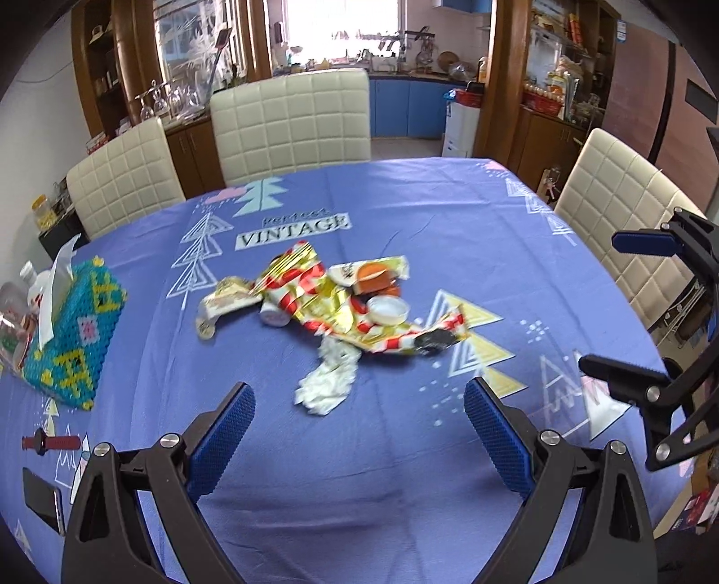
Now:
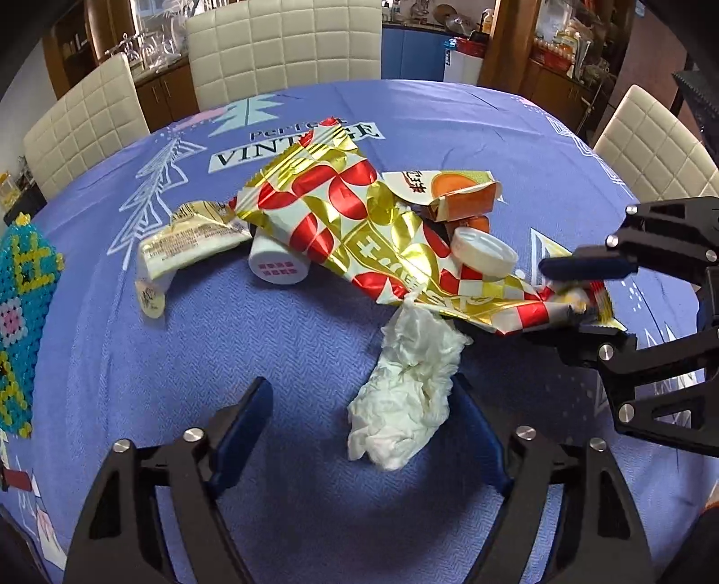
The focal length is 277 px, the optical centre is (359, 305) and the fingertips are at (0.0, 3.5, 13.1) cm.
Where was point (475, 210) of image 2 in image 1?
[379, 286]
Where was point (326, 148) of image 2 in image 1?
[299, 257]
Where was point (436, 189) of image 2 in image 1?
[359, 275]
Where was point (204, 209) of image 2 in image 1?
[237, 282]
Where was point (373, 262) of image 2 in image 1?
[319, 316]
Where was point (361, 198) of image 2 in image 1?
[315, 284]
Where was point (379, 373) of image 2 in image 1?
[318, 369]
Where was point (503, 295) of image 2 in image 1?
[393, 334]
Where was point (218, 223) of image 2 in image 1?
[244, 291]
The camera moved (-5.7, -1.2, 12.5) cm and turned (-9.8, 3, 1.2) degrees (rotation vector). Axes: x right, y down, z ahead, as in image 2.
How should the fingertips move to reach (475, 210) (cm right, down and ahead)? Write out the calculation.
Same point in image 1: (379, 286)
Lens distortion: too large to triangulate
Depth ≈ 13.6 cm
Right of the camera ≈ 6.4 cm
Down from the camera ≈ -5.3 cm
From the fingertips = (right, down, depth) − fingertips = (6.4, -5.3, 13.6) − (0.0, 3.5, 13.1) = (6.4, -8.8, 0.5) cm
Would the fingertips close on that exact spot? no
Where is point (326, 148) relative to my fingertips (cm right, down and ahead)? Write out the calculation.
Same point in image 1: (299, 257)
Lens distortion: too large to triangulate
Depth ≈ 11.9 cm
Right of the camera ≈ -1.6 cm
Down from the camera ≈ -7.7 cm
From the fingertips = (right, down, depth) − fingertips = (-1.6, -7.7, 11.9) − (0.0, 3.5, 13.1) = (-1.6, -11.2, -1.2) cm
Would the fingertips close on that exact spot? no
